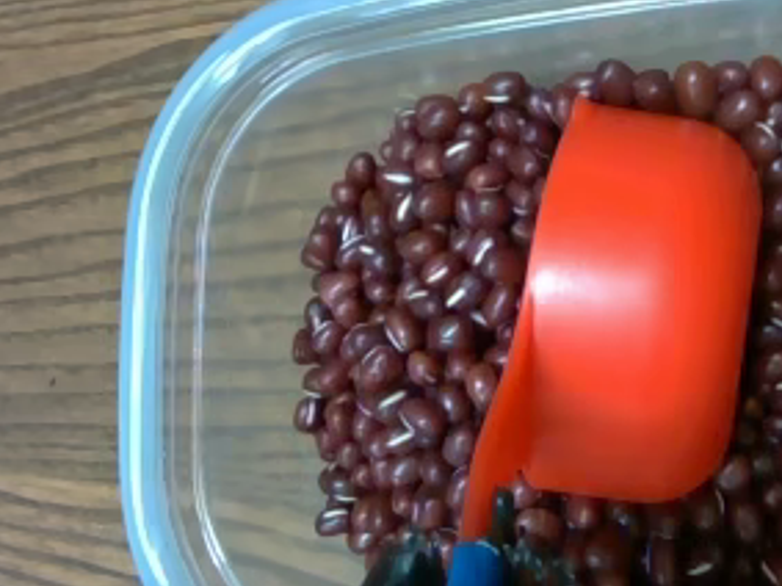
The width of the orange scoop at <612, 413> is 3.3 centimeters.
